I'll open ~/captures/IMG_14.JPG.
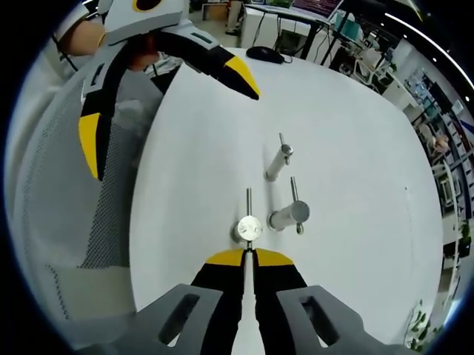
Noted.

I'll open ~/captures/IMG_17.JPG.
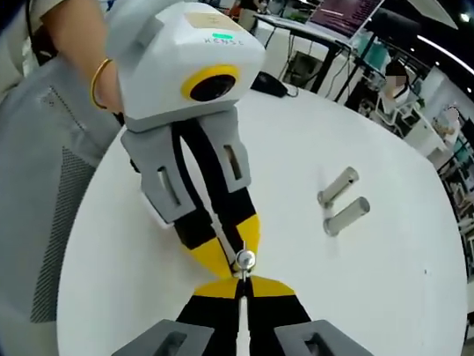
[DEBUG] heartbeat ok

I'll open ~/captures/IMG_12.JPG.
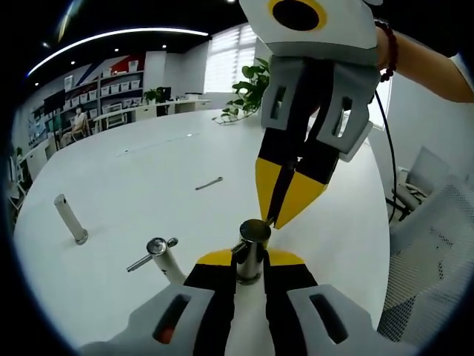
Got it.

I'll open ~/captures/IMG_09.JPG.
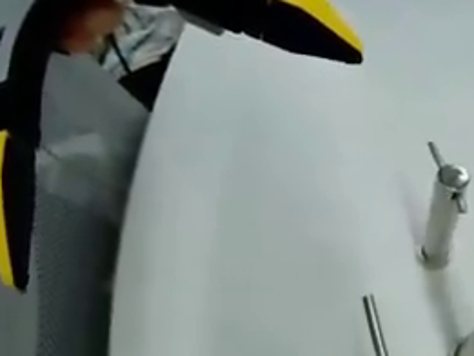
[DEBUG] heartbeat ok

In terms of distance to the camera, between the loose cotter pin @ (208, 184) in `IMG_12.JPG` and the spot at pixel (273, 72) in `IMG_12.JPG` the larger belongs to the loose cotter pin @ (208, 184) in `IMG_12.JPG`.
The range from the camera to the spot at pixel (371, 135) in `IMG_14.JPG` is 29.4 cm.
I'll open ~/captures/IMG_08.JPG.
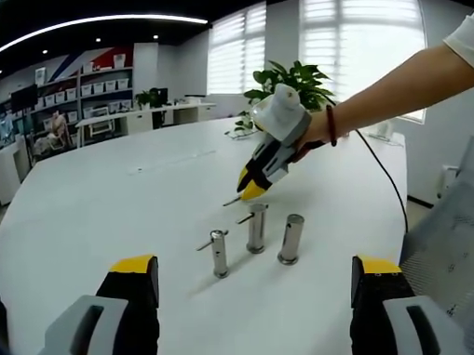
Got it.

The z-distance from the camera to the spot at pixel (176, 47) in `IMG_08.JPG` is 470.6 cm.
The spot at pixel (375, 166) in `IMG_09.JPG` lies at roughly 22.4 cm from the camera.
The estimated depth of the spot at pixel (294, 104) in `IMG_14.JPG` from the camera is 27.6 cm.
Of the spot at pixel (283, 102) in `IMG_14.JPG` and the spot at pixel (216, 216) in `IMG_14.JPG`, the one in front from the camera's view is the spot at pixel (216, 216) in `IMG_14.JPG`.
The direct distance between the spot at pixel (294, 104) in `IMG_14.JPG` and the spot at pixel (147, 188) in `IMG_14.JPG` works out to 29.6 cm.
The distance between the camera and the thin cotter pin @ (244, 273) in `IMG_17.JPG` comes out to 10.6 cm.
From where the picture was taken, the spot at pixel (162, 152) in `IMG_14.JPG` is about 19.9 cm away.
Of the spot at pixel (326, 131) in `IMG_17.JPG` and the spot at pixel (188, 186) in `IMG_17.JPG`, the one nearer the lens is the spot at pixel (188, 186) in `IMG_17.JPG`.
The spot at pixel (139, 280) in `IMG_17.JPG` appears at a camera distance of 13.6 cm.
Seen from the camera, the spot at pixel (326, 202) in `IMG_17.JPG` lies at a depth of 22.5 cm.
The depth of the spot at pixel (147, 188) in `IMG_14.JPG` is 17.7 cm.
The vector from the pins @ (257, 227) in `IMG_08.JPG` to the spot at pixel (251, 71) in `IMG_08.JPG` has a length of 345.4 cm.
